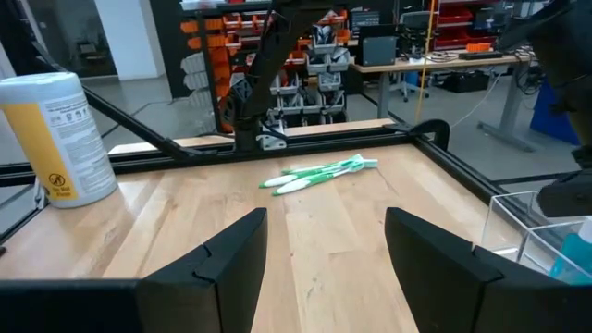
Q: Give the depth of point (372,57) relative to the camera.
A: 215.7 centimeters
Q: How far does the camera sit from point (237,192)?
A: 52.8 centimeters
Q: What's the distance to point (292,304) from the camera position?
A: 31.3 centimeters
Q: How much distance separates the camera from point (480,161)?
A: 242.1 centimeters
